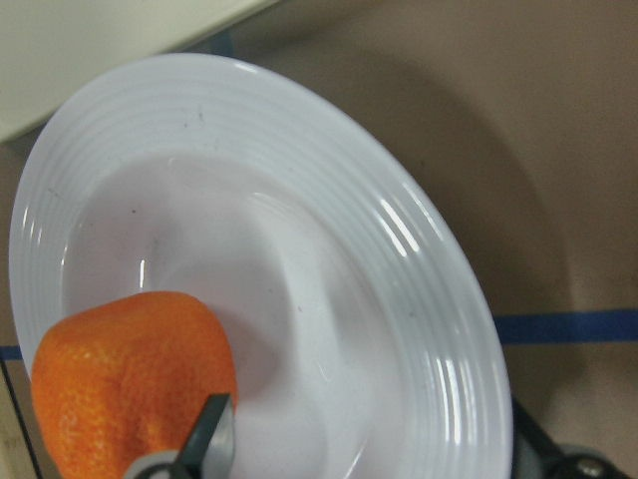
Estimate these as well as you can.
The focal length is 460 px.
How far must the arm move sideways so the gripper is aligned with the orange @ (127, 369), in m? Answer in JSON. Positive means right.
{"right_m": -0.071}

